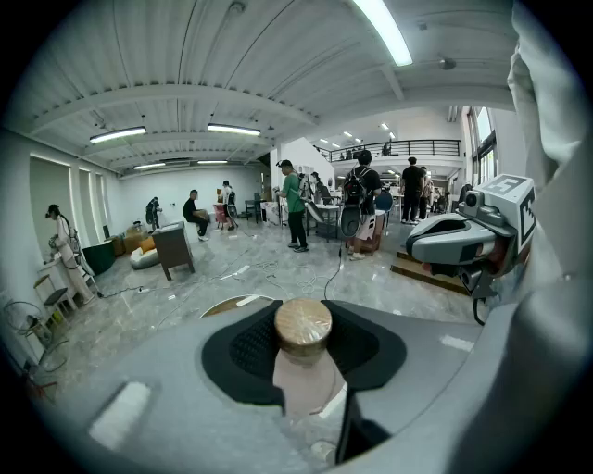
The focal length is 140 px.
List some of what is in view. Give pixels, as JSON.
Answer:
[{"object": "container", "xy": [302, 368]}]

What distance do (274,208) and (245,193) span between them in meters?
3.11

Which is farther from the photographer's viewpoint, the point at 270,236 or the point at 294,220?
the point at 270,236

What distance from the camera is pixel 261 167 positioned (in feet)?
22.53

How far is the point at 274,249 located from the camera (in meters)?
2.80

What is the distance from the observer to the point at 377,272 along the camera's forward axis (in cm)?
182.6

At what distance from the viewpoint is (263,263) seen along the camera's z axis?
2253 millimetres

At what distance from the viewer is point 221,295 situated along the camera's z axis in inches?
58.79

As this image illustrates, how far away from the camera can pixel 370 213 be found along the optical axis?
1869mm

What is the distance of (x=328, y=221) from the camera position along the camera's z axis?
304.9 cm

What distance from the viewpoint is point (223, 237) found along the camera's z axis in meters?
3.65

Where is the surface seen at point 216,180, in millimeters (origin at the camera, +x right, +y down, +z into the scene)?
(-3767, -2560, 5720)

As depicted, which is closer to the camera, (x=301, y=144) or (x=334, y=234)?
(x=334, y=234)

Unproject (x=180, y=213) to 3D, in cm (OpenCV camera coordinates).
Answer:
(-506.3, -93.7, 496.7)

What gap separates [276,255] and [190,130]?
148.18 inches

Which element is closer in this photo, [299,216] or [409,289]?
[409,289]

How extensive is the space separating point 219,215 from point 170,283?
328.7cm

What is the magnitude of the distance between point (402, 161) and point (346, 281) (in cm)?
750.7
